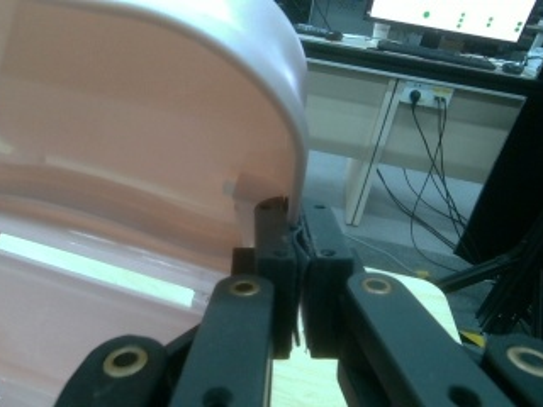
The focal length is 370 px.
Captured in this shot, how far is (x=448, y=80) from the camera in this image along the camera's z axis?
894mm

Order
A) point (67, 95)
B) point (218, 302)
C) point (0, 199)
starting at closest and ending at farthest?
point (218, 302) < point (67, 95) < point (0, 199)

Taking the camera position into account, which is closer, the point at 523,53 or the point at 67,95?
the point at 67,95

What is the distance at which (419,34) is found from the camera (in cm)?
150.2

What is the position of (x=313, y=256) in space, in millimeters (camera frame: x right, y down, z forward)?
(9, 12, 81)

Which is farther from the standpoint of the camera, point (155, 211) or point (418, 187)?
point (418, 187)

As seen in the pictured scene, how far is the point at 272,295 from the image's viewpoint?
0.231 ft

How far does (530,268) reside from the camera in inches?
42.86

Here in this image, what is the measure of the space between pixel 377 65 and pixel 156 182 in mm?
854

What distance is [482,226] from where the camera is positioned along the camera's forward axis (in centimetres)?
122.7

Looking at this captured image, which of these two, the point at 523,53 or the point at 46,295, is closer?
the point at 46,295

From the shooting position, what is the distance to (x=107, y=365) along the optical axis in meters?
0.055

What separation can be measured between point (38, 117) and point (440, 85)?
1.421 m

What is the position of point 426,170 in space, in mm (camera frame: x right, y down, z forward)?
(613, -131, 1483)

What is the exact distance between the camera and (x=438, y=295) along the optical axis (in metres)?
0.420

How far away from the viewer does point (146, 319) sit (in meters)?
0.202

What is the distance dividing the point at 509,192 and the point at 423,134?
1.275 ft

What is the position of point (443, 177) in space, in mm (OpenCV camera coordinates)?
(674, -103, 1471)

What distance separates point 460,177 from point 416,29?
606 mm

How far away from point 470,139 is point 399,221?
505 millimetres

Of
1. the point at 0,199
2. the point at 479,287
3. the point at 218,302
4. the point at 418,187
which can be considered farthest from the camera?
the point at 418,187

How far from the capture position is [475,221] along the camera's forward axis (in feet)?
4.056

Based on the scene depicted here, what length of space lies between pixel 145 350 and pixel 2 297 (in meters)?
0.221
